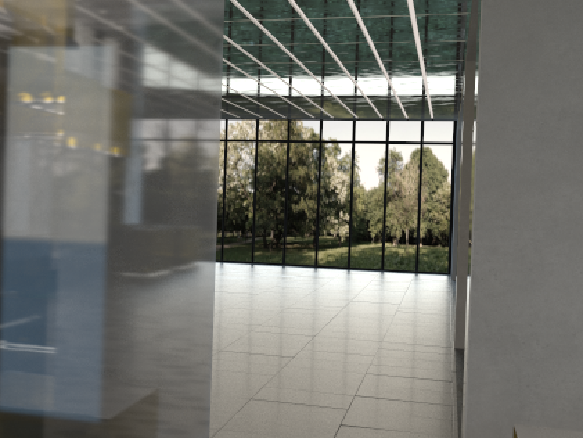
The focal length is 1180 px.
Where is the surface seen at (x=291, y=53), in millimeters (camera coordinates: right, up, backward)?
(-44, 3655, -27792)

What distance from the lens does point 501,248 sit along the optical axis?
10944 mm

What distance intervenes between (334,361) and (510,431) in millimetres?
10470

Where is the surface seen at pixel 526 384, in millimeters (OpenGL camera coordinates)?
(1766, -1344, -10941)

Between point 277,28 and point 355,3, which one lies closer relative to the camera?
point 355,3

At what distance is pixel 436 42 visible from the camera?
26.1 m

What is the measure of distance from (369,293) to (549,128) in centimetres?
2717

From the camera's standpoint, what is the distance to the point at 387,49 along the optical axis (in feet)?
89.1

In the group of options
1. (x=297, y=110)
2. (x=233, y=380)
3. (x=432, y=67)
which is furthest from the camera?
(x=297, y=110)

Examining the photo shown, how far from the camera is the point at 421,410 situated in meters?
16.9

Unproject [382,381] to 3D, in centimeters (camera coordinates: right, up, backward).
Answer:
(122, -243, -1933)

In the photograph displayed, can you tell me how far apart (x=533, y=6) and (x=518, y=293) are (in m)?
2.33

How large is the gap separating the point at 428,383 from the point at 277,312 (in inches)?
406

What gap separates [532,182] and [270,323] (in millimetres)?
16334

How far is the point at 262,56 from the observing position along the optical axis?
2828cm

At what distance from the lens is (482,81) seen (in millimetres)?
10946

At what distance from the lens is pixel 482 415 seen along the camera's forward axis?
11.0 m

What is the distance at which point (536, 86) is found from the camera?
1090 cm

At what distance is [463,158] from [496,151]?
1378 centimetres

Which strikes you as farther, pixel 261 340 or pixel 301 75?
pixel 301 75

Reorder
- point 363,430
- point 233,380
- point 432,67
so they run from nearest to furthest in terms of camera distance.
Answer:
1. point 363,430
2. point 233,380
3. point 432,67

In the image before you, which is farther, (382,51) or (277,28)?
(382,51)

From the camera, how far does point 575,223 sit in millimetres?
10892
